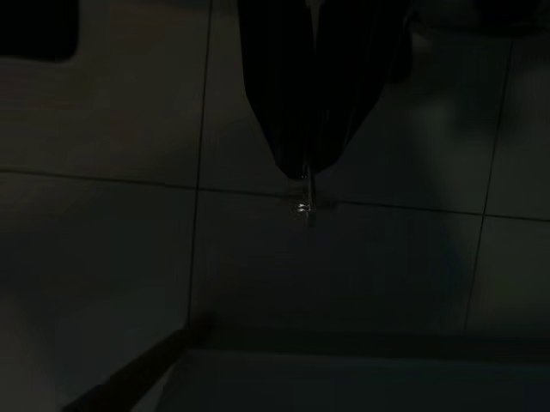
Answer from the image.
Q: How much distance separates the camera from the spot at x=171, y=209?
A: 66.4 centimetres.
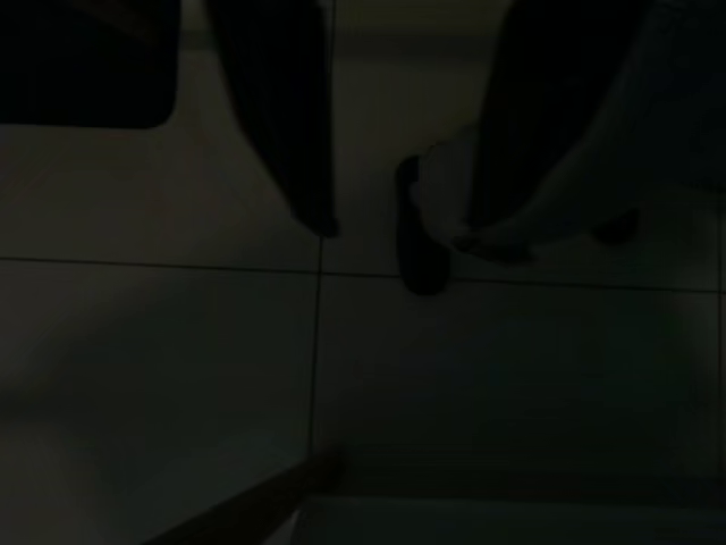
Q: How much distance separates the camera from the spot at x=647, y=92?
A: 10.4 centimetres.
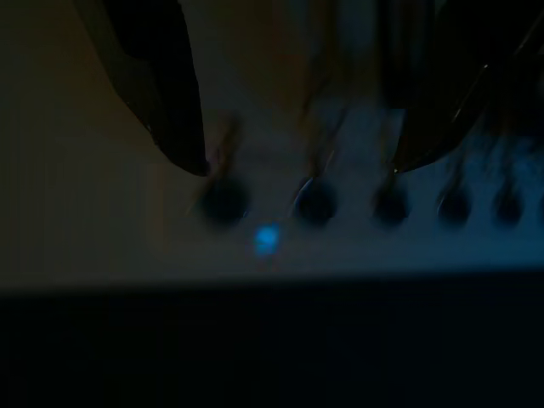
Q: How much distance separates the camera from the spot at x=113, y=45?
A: 6.6 centimetres.
